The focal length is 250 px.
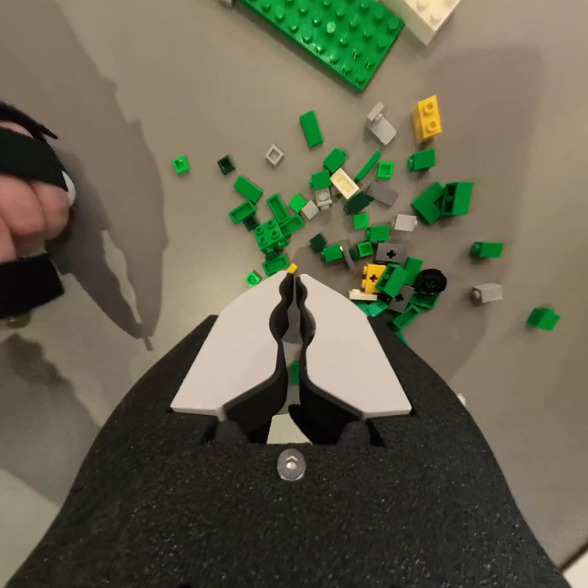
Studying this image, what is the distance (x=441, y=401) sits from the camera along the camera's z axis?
0.066 metres

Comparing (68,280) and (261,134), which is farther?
(68,280)

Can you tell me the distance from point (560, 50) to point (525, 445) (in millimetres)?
222

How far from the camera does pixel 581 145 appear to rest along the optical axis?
122mm

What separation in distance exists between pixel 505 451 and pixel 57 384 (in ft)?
1.138

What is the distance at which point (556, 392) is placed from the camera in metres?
0.154

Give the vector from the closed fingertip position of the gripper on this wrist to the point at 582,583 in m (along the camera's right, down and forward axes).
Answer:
(0.212, 0.223, 0.039)

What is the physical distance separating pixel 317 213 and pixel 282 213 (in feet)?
0.069

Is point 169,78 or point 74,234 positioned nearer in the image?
point 169,78

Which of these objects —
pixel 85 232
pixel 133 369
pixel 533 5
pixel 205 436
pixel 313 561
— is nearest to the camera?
pixel 313 561

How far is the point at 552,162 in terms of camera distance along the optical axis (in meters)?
0.125

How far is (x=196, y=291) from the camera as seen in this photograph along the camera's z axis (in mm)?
169

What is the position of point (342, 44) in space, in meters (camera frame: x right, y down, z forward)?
(0.023, -0.121, 0.119)

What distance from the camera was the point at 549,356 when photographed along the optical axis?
0.489 ft

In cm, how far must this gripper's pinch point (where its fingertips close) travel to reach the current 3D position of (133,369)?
15.1

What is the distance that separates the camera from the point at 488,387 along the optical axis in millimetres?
159

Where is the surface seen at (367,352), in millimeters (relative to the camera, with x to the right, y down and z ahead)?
(24, 19, 80)

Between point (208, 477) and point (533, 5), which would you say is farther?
point (533, 5)

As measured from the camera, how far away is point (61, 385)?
207 mm

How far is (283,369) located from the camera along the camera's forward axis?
0.246 feet

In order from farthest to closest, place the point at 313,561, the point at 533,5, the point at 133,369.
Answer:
the point at 133,369
the point at 533,5
the point at 313,561

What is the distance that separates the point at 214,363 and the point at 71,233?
172 millimetres

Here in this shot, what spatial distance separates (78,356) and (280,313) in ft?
0.646

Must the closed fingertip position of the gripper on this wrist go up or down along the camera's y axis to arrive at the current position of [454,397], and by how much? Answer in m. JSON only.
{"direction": "down", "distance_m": 0.037}

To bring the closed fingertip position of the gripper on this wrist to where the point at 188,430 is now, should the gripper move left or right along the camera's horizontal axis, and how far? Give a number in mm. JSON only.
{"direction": "left", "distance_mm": 25}

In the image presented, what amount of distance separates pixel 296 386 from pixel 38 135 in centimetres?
21.2

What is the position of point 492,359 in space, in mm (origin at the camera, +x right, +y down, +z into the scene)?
(124, 41, 154)
